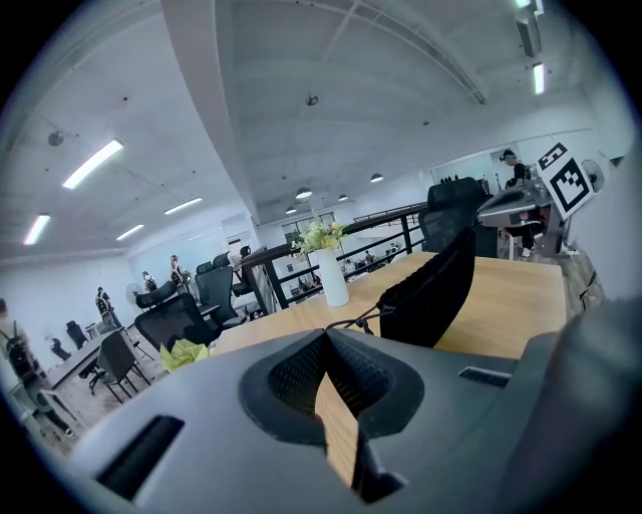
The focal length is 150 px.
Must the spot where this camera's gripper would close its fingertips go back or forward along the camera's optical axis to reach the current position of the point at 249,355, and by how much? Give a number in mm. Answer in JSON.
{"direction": "back", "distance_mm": 45}

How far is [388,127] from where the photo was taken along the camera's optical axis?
3.305 meters

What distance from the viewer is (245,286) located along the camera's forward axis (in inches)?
94.13

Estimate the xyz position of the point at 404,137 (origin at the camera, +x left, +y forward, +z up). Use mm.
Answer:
(-2638, 3734, 3764)

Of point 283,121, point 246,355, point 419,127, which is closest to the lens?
point 246,355

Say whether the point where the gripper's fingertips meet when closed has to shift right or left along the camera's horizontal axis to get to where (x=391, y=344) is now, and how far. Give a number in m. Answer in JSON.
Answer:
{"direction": "right", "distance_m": 0.030}

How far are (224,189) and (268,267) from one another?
4475mm

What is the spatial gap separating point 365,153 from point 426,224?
4901 millimetres

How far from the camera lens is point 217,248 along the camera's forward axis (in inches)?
167.29

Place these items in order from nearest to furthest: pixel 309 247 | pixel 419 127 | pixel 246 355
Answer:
1. pixel 246 355
2. pixel 309 247
3. pixel 419 127

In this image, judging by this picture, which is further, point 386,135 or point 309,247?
point 386,135

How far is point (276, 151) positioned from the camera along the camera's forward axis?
3.369 meters

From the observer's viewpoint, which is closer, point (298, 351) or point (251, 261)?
point (298, 351)

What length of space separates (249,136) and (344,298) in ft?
12.295

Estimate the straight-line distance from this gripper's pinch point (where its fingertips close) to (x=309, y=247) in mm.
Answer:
428

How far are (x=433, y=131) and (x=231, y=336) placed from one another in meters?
5.945

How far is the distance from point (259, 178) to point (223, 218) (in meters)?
1.739

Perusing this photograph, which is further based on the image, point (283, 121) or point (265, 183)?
point (265, 183)

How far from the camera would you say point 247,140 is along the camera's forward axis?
2.656m

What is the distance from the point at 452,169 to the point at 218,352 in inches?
266.16

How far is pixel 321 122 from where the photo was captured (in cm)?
281.4

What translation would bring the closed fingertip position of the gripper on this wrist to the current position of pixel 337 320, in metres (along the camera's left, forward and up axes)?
(-0.046, 0.376, -0.168)

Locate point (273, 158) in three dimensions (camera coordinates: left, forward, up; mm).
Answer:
(1309, 3603, 2641)

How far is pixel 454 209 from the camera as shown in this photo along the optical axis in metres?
0.740

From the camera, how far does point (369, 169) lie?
544.3 centimetres

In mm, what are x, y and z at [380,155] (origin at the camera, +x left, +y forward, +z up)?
(-2120, 4673, 3609)

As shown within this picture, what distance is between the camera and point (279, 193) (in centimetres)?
567.8
